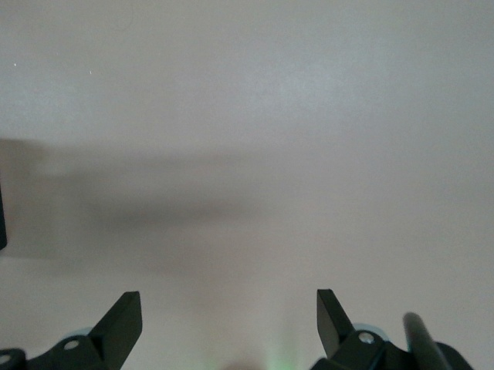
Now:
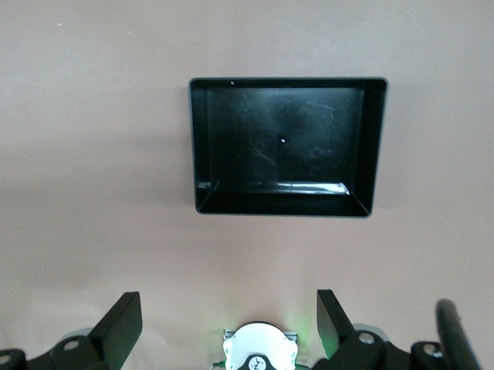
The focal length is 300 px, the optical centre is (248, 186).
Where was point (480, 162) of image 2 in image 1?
[453, 194]
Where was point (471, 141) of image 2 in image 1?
[442, 173]
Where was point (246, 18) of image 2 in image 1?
[211, 57]
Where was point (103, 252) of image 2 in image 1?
[65, 303]
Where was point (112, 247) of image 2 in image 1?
[74, 297]
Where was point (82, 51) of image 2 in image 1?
[41, 91]
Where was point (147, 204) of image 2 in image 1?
[113, 249]
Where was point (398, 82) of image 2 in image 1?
[367, 118]
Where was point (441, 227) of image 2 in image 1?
[421, 261]
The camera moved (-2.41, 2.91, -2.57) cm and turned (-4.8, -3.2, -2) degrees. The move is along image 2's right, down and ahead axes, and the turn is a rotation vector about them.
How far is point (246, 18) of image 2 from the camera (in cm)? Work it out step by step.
Match in image 1: (211, 57)
Lens distortion: small
Corrected for the turn = (211, 57) rotated by (4.8, 3.2, 2) degrees = (232, 26)
Shift in x = 232 − 246 = -14 px
Pixels from centre = 232 − 248 = -16 px
Depth = (focal length × move right − pixels from centre × move ahead) / shift = (300 × (-2.41) − (-16) × (-2.57)) / (-14) = (-723 − 41.12) / (-14) = -764.12 / (-14) = 54.6 cm
